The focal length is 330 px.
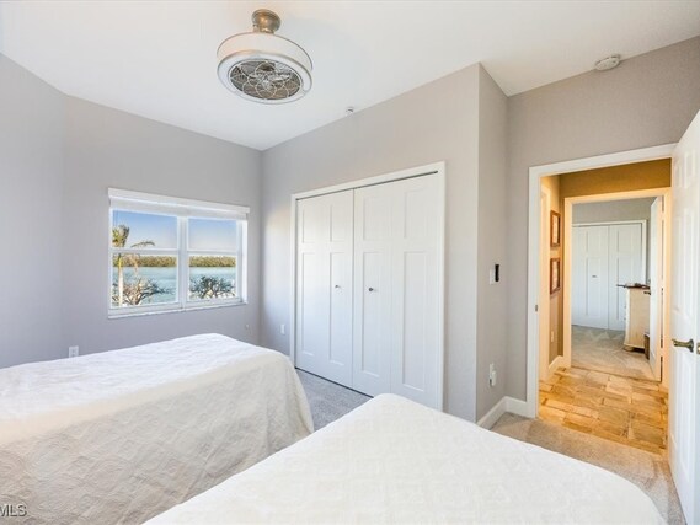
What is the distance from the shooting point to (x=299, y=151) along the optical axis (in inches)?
143

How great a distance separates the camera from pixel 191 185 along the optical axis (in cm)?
342

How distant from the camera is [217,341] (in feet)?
7.63

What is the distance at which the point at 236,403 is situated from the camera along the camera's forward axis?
5.91 feet

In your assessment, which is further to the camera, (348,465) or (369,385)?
(369,385)

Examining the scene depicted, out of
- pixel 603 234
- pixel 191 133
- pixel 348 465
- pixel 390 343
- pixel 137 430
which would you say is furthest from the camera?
pixel 603 234

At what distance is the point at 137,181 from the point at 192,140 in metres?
0.75

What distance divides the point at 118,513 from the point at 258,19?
249cm

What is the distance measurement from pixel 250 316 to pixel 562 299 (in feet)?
12.4

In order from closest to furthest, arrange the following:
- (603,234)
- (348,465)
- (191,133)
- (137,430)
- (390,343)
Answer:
(348,465) < (137,430) < (390,343) < (191,133) < (603,234)

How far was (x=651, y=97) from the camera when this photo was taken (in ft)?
7.32

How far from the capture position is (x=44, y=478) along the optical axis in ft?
3.81

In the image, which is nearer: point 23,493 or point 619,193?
point 23,493

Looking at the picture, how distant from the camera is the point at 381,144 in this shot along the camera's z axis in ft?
9.49

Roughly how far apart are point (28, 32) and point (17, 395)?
6.99ft

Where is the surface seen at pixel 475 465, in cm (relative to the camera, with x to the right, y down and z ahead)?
(39, 63, 103)

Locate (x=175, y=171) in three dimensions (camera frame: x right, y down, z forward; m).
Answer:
(-1.83, -0.95, 3.30)

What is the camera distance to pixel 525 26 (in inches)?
77.9

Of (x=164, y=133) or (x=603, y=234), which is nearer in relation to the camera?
(x=164, y=133)

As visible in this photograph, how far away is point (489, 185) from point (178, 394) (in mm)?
2444

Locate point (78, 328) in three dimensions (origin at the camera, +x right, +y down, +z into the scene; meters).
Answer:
(-2.35, 0.57, 2.69)

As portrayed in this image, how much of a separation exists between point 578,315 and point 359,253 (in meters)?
5.53

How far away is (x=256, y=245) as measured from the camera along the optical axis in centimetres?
407
